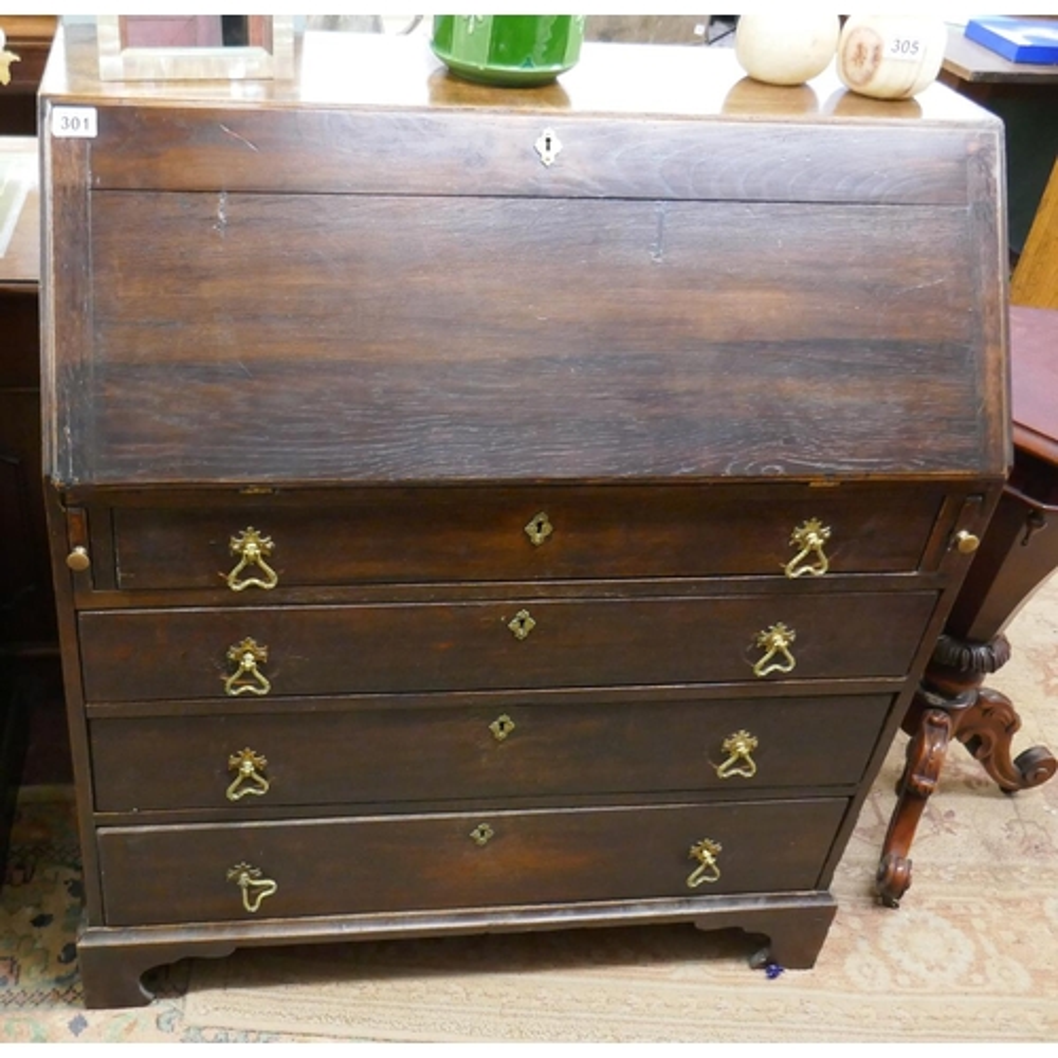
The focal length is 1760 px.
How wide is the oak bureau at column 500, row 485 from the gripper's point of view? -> 102 cm
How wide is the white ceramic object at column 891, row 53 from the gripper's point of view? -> 11 cm
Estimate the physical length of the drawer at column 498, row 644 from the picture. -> 87 cm
